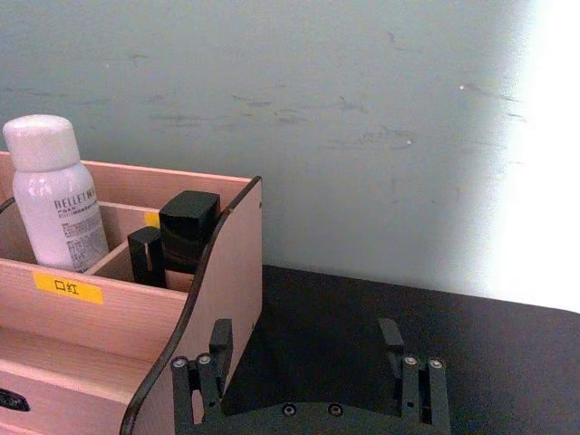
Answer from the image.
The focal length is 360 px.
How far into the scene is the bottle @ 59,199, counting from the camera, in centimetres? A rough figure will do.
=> 22 cm.
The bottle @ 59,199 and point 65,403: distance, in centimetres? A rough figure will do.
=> 11 cm.
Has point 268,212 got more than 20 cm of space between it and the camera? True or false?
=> True.
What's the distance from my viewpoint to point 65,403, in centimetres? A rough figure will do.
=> 17 cm.
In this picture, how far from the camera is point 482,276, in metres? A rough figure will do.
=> 0.38 m.
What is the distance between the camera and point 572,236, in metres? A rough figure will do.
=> 0.35 m.
